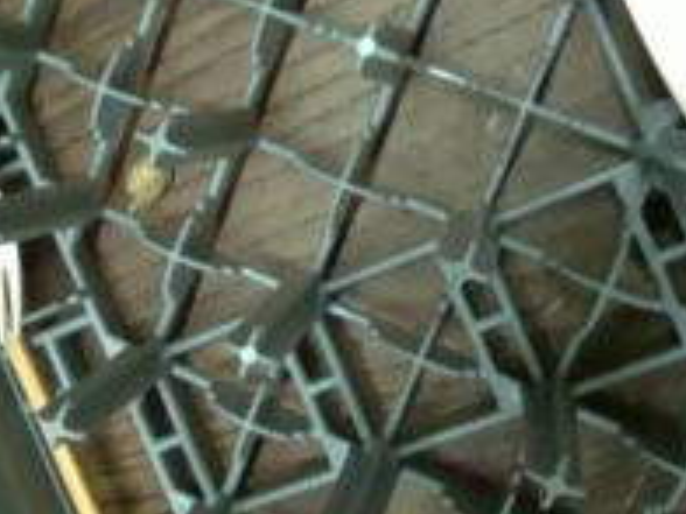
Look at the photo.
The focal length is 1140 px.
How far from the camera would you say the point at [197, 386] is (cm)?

Approximately 35.0 cm

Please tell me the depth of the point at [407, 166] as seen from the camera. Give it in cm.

Approximately 33.9 cm

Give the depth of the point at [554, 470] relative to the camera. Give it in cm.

Approximately 32.1 cm

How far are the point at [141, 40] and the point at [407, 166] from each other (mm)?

Approximately 89 mm

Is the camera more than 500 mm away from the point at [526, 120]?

No

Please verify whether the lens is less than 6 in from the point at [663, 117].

No

